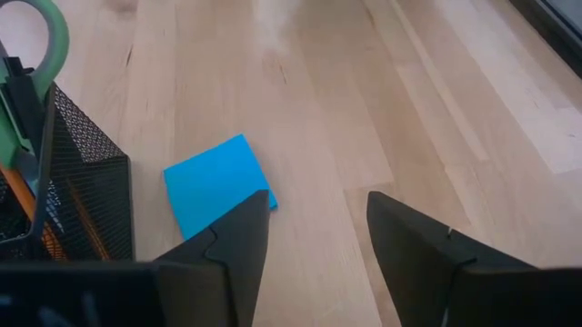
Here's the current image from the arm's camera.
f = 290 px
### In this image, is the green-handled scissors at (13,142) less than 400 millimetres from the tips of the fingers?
yes

